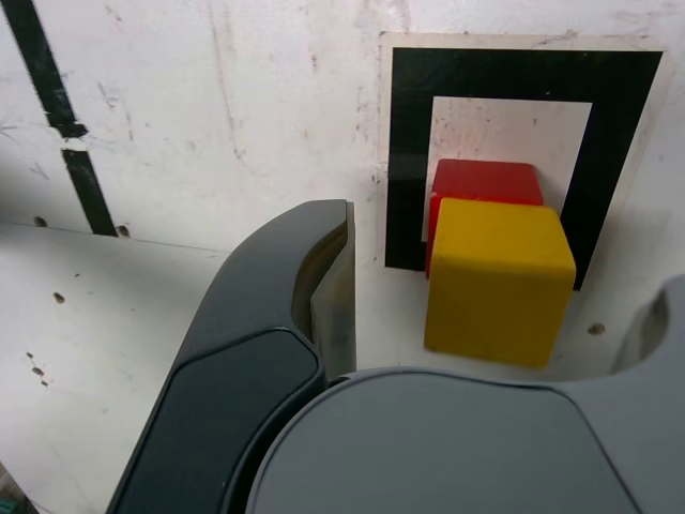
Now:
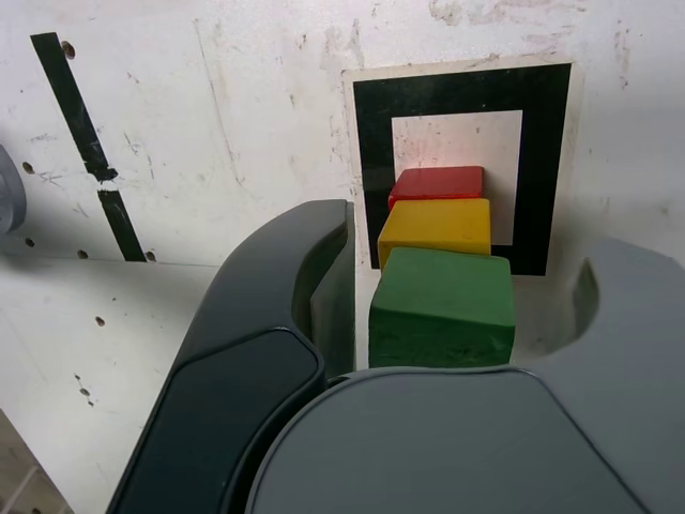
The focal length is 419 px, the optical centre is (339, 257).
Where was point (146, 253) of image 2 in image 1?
[118, 227]
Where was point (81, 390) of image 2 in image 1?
[34, 369]
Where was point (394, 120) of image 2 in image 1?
[436, 99]
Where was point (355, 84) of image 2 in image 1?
[396, 50]
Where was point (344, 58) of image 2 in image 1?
[385, 16]
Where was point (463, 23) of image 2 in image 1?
out of view
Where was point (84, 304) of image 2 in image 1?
[40, 278]
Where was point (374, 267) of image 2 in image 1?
[390, 265]
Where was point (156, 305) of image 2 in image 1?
[127, 286]
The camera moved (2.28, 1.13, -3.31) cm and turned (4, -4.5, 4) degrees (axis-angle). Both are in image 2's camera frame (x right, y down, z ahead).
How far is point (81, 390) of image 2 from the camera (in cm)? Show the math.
Match in image 1: (34, 369)
Lens distortion: small
Corrected for the turn = (34, 369) rotated by (-4, 4.5, -4) degrees = (85, 414)
Disparity in y = 414 − 390 = 24 px
Pixels from centre = 414 − 257 = 157 px
Depth = (focal length × move down − pixels from centre × move ahead) ÷ disparity = (419 × 1.13 − 157 × (-3.31)) ÷ 24 = (473.47 − (-519.67)) ÷ 24 = 993.14 ÷ 24 = 41.4 cm
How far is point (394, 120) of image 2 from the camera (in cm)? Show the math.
Match in image 1: (436, 99)
Lens distortion: small
Corrected for the turn = (436, 99) rotated by (-4, 4.5, -4) degrees = (458, 121)
Disparity in x = 458 − 394 = 64 px
Pixels from centre = 458 − 339 = 119 px
Depth = (focal length × move right − pixels from centre × move ahead) ÷ disparity = (419 × 2.28 − 119 × (-3.31)) ÷ 64 = (955.32 − (-393.89)) ÷ 64 = 1349.21 ÷ 64 = 21.1 cm
